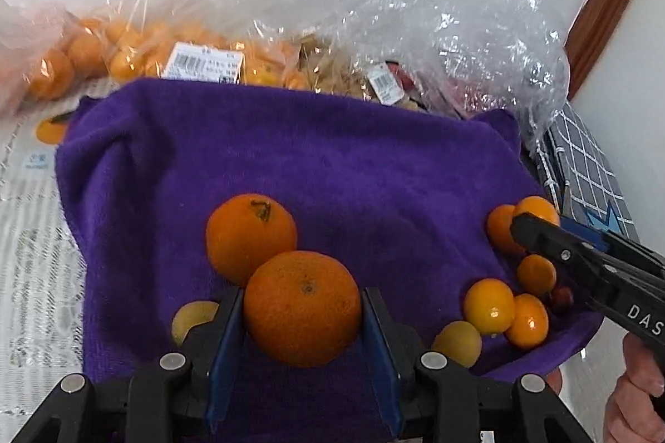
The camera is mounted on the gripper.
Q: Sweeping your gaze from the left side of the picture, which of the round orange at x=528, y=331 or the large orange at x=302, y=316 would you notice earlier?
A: The large orange
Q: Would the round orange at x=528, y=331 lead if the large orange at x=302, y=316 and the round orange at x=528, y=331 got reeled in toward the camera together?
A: No
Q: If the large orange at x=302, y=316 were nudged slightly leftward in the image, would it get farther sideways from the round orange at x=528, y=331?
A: Yes
